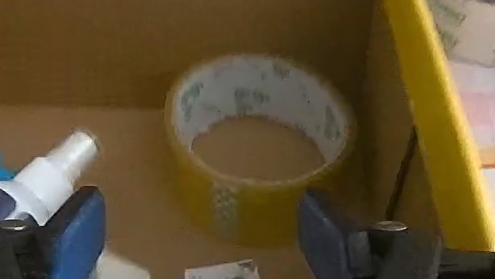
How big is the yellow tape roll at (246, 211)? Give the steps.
Real size ≈ 8.9 cm
Edges: (200, 226), (293, 63)
Size in the image = √((293 - 200)² + (226 - 63)²) = 188 px
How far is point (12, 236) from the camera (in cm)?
9.2
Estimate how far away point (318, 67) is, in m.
0.29
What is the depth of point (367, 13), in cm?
26.9
